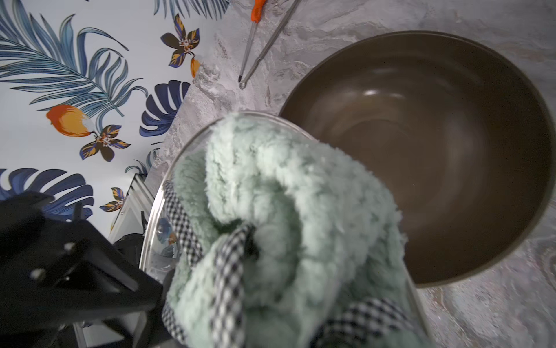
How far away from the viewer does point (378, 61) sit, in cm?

Close to 29.0 centimeters.

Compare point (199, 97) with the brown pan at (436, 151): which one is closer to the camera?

I'd say the brown pan at (436, 151).

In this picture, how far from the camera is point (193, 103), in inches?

It's about 22.6 inches away.

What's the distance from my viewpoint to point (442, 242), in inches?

Around 9.5 inches.

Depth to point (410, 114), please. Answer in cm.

29.4 centimeters.

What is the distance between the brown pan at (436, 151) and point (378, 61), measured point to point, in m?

roughly 0.147 meters

